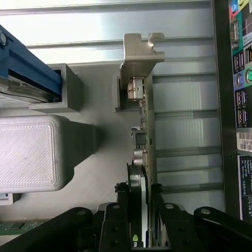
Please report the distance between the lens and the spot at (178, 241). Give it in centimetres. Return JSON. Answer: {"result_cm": 7.2}
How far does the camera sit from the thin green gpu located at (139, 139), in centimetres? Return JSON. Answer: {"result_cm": 14.4}
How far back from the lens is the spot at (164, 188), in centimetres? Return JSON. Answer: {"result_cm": 22.1}
